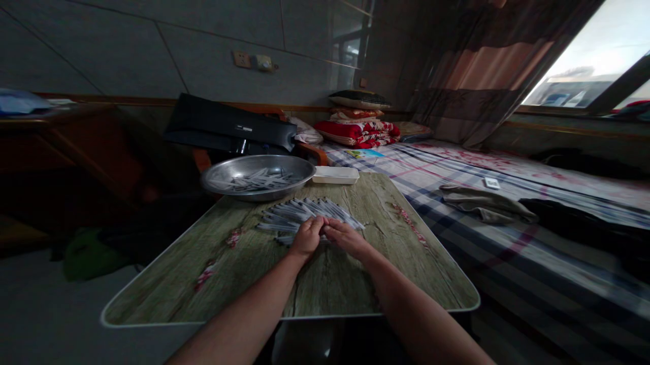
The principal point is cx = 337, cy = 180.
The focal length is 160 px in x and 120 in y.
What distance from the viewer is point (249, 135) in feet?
3.219

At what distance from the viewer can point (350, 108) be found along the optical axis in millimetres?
1278

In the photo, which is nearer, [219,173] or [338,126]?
[219,173]

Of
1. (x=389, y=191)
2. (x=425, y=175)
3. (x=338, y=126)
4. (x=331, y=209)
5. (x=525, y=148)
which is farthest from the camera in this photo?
(x=525, y=148)

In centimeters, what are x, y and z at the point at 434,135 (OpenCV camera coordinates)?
(114.8, -70.5, 187.7)

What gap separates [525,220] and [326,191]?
0.755 metres

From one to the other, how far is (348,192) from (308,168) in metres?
0.216

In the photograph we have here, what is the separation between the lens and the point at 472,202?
62.8 centimetres

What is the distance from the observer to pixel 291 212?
0.489 meters

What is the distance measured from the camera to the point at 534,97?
9.750 ft

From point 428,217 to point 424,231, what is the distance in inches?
7.40

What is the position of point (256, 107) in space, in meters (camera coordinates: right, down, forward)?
(-0.585, -0.685, 1.118)

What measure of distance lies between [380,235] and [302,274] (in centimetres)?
23.2

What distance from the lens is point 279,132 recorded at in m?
1.124

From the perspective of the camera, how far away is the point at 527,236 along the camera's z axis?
20.78 inches

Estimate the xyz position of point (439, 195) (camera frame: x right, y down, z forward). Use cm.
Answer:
(46.8, 9.2, 72.8)

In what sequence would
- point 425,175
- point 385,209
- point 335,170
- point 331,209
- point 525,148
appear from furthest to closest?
point 525,148, point 425,175, point 335,170, point 385,209, point 331,209

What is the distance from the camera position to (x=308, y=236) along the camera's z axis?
32.8 cm

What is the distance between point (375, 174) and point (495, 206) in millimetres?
486

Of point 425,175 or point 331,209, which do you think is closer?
point 331,209

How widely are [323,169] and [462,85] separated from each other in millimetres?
1980

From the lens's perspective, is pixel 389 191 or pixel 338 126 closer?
pixel 389 191

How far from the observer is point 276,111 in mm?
1239
